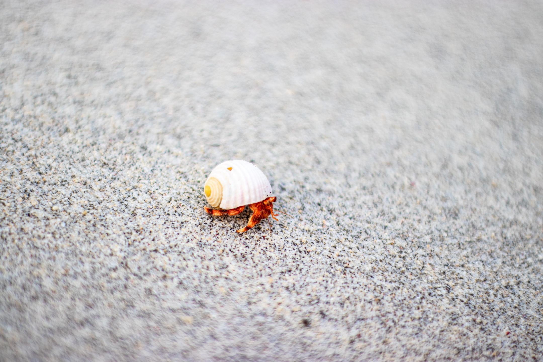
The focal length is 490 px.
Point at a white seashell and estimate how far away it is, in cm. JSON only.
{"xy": [236, 185], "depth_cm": 14.8}
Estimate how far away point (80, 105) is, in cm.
18.4
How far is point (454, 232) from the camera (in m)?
0.17
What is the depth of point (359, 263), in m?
0.15
